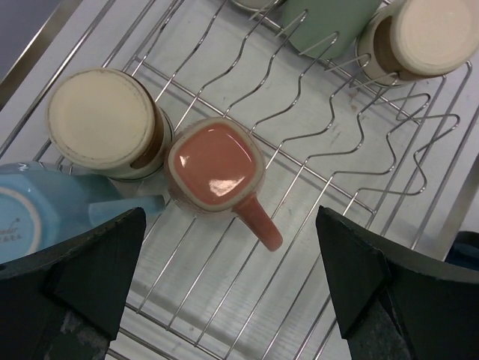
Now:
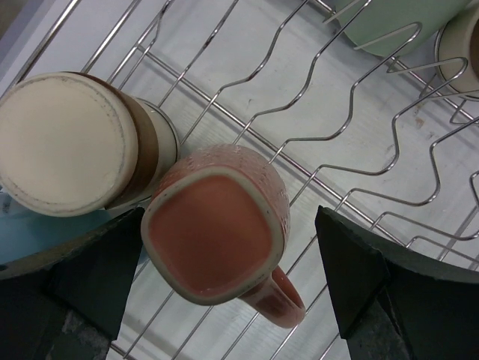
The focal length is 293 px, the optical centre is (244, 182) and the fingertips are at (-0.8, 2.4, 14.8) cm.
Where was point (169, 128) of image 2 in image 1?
[165, 118]
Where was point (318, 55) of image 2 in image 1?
[273, 56]
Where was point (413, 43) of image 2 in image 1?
[337, 46]
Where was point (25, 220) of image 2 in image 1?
[72, 175]
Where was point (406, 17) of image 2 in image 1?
[330, 28]
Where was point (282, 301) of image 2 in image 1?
[265, 222]
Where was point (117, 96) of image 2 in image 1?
[138, 83]
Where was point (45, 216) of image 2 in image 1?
[90, 169]
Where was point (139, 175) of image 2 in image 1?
[154, 141]
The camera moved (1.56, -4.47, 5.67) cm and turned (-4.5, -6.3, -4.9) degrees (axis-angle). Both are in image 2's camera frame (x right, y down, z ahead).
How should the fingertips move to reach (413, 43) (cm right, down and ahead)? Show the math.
In image 1: (337, 46)
Lens distortion: small
Corrected for the turn = (337, 46) rotated by (4.5, 6.3, 4.9) degrees = (392, 21)
Disparity in y = 21 - 43 = -22 px
Pixels from centre = 21 - 182 = -161 px
Depth = (focal length · move down - pixels from centre · move ahead) / disparity = (293 · (-4.47) - (-161) · 5.67) / (-22) = (-1309.71 - (-912.87)) / (-22) = -396.84 / (-22) = 18.0 cm
Right of the camera ≈ 10.6 cm
Down from the camera ≈ -8.7 cm
From the fingertips = (right, down, depth) - fingertips = (10.6, -8.7, 18.0) - (-0.8, 2.4, 14.8) = (11.4, -11.1, 3.2) cm
Between the fingers? no
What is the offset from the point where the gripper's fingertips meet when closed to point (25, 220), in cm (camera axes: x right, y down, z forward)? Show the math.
In image 1: (72, 175)
Lens distortion: small
Corrected for the turn = (72, 175) rotated by (4.5, 6.3, 4.9) degrees = (114, 140)
Disparity in x = 114 - 25 = 89 px
Pixels from centre = 114 - 244 = -130 px
Depth = (focal length · move right - pixels from centre · move ahead) / disparity = (293 · 1.56 - (-130) · 5.67) / 89 = (457.08 - (-737.1)) / 89 = 1194.18 / 89 = 13.4 cm
Right of the camera ≈ -10.2 cm
Down from the camera ≈ 1.8 cm
From the fingertips = (right, down, depth) - fingertips = (-10.2, 1.8, 13.4) - (-0.8, 2.4, 14.8) = (-9.4, -0.6, -1.4) cm
Between the fingers? no
